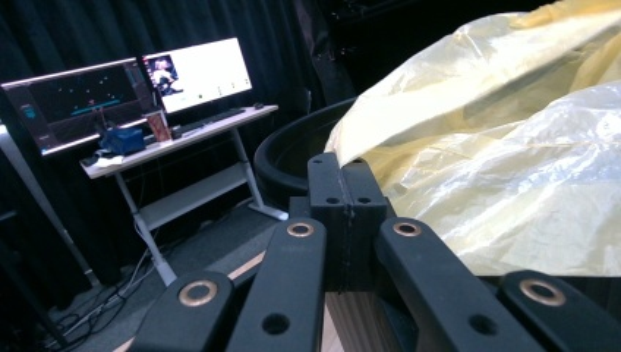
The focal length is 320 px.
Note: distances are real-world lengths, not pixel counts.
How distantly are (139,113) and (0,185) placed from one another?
75.2 cm

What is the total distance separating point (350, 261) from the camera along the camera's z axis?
0.09m

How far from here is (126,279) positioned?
1912 millimetres

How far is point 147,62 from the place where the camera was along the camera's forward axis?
1.79m

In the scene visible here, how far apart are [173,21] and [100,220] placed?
1322mm

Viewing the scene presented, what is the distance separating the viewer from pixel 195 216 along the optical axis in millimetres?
2299

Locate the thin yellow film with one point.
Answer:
[484,154]

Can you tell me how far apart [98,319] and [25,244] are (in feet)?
1.87

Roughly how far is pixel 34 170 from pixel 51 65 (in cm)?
56.5

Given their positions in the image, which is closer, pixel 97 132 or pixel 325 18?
pixel 325 18

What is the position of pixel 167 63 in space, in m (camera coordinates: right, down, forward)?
(-0.839, -0.662, 1.863)

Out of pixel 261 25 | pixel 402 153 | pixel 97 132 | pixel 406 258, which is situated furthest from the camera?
pixel 261 25

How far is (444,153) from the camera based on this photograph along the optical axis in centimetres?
12.9

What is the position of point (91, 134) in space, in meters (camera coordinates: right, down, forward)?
(-1.143, -0.220, 1.649)

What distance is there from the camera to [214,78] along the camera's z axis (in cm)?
203.6

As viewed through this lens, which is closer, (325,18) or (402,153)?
(402,153)

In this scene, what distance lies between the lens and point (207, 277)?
0.06 metres

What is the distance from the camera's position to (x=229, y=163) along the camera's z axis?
2332mm
